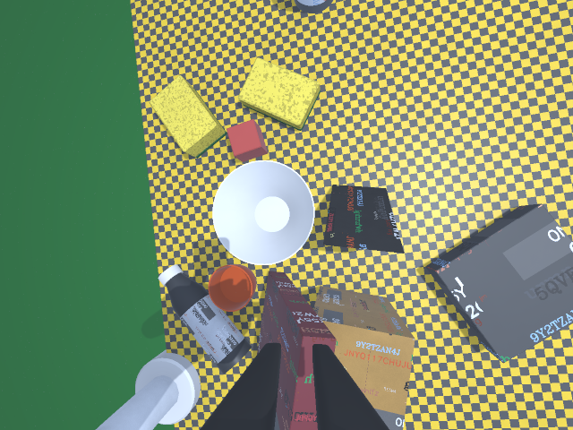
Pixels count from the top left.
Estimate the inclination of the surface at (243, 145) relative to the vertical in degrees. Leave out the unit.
90
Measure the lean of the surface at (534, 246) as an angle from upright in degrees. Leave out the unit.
90
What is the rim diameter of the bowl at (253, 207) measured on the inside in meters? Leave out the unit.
0.122
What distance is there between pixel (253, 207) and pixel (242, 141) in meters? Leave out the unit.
0.089
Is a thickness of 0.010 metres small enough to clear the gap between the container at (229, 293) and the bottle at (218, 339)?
no
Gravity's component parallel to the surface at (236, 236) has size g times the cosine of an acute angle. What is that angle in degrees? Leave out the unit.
34
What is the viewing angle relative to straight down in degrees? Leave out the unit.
10
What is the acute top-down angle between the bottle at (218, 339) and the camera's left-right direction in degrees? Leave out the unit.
48
